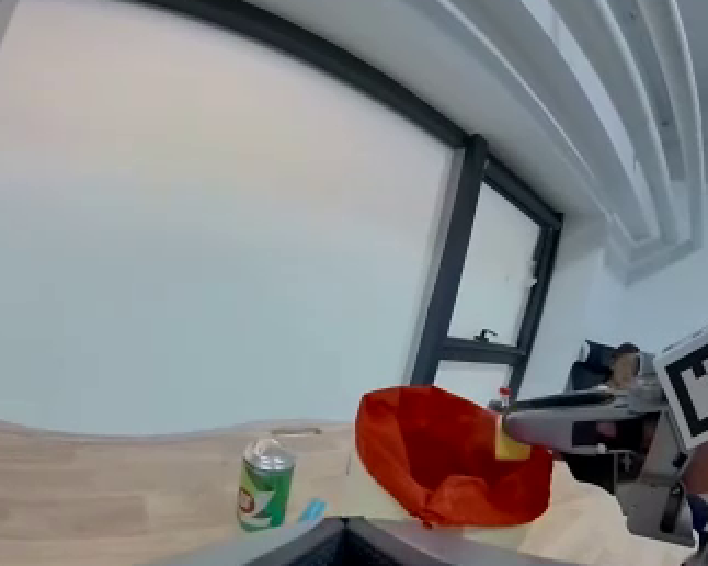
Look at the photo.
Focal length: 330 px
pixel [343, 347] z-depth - 116 centimeters
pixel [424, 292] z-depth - 137 centimeters
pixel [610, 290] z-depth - 196 centimeters
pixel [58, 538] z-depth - 22 centimeters
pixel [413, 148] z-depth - 126 centimeters
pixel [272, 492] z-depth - 33 centimeters
